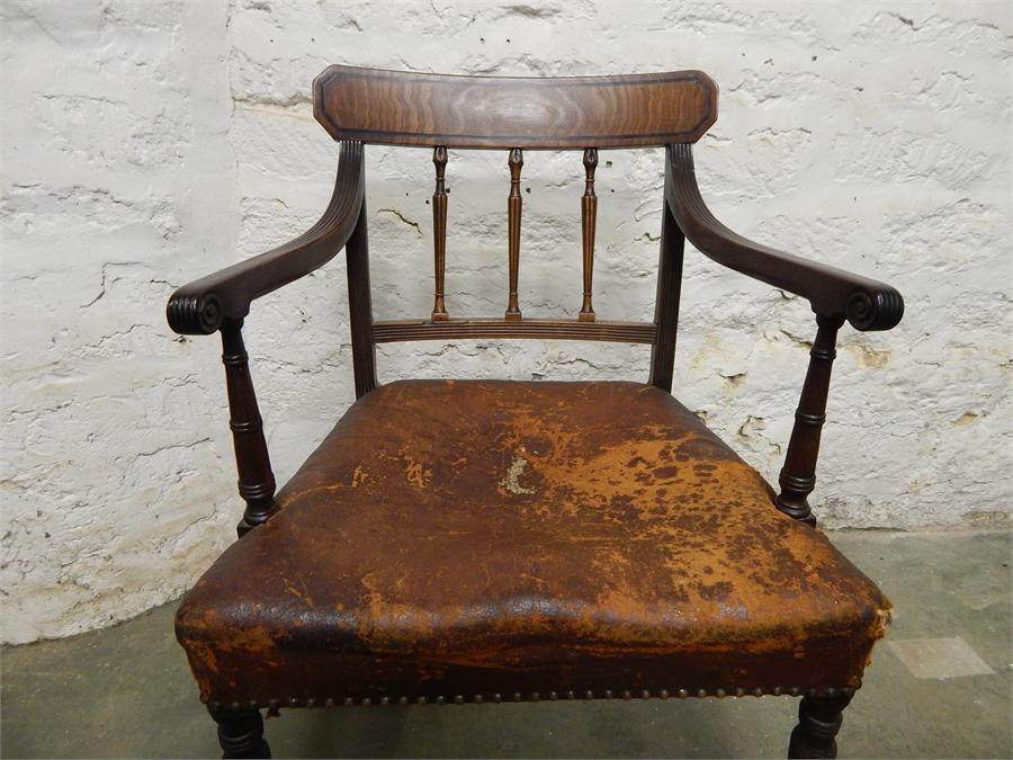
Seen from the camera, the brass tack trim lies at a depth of 599 mm.
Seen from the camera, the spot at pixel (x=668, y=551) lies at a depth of 607 mm.
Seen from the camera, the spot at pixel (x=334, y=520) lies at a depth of 635 mm.
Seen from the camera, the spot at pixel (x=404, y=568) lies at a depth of 586 mm.
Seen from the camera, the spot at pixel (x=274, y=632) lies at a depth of 553 mm.
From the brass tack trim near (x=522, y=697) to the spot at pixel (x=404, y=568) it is 134 mm.
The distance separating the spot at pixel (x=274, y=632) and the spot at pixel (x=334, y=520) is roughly 106 mm.
